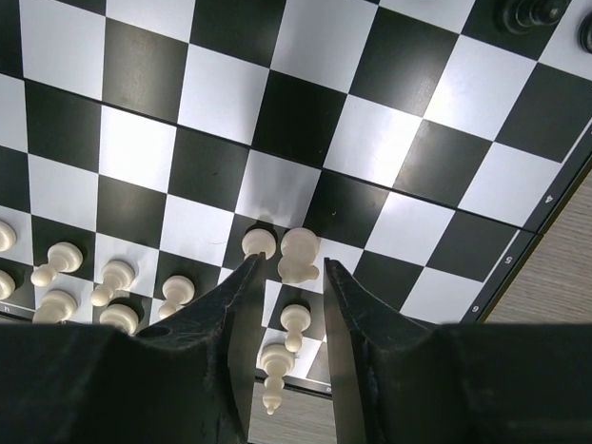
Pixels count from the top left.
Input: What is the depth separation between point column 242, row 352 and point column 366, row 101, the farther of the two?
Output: 54 mm
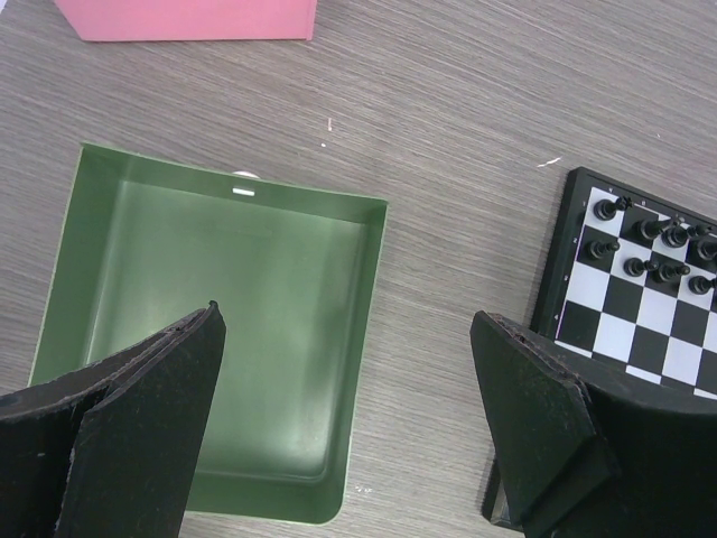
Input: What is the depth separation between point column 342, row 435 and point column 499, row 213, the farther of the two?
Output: 61 mm
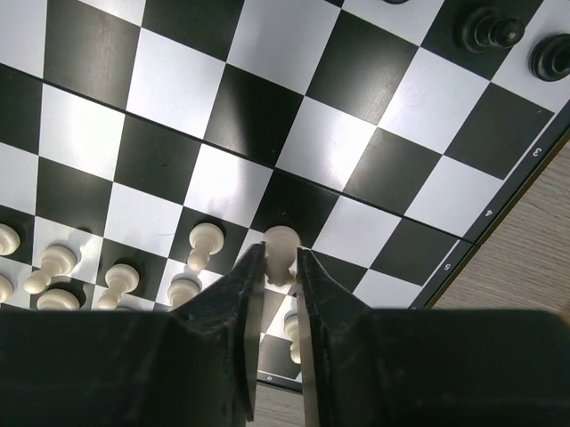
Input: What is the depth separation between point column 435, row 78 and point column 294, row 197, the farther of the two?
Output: 24 mm
